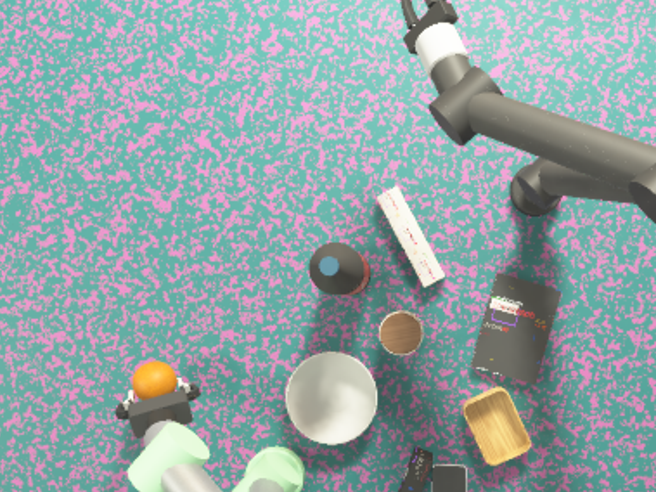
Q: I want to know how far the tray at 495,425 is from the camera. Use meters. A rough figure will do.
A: 1.4 meters
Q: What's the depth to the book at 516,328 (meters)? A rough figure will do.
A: 1.4 meters
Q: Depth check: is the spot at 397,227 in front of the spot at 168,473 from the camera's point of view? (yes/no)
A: No
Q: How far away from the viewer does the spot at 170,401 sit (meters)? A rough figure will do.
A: 1.3 meters
